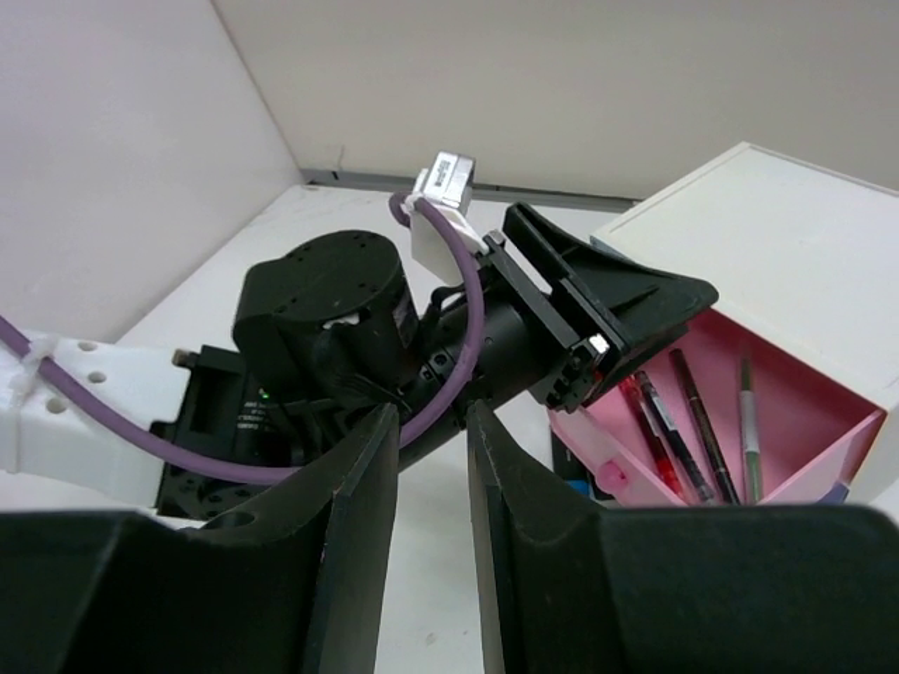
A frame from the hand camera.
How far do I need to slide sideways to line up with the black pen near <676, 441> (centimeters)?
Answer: 15.5 cm right.
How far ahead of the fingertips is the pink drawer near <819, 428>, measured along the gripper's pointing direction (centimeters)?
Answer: 10.1 cm.
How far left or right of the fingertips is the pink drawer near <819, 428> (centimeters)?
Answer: 24.2 cm right.
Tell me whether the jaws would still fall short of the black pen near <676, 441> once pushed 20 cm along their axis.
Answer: No.
